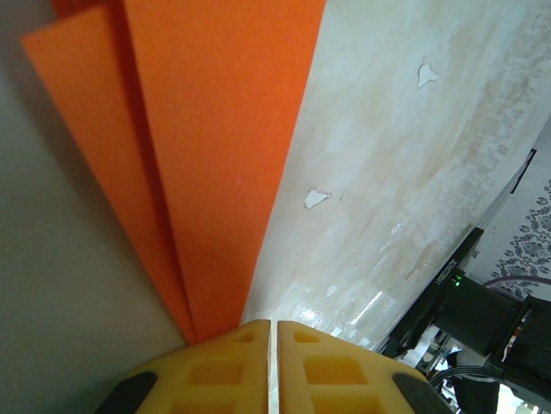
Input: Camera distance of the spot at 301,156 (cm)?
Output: about 7.4 centimeters
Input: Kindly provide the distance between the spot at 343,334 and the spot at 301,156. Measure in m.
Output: about 0.129 meters
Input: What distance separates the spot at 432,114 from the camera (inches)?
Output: about 4.8 inches
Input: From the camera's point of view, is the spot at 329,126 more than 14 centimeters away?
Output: no
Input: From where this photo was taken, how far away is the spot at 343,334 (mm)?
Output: about 175 millimeters
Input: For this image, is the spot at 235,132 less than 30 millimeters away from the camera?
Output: no
